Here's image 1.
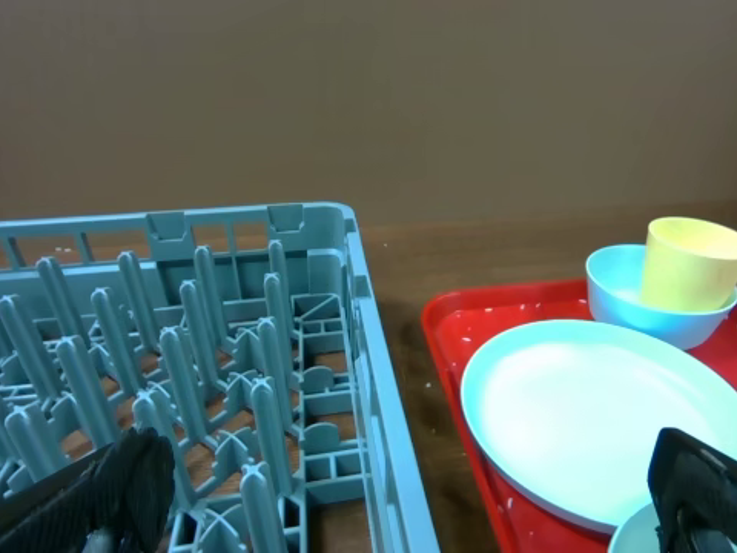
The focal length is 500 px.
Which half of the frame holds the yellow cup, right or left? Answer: right
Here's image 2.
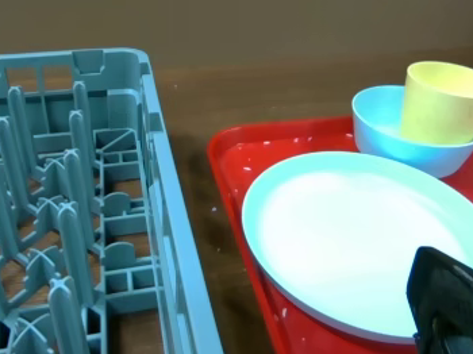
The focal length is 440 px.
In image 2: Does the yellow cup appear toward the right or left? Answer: right
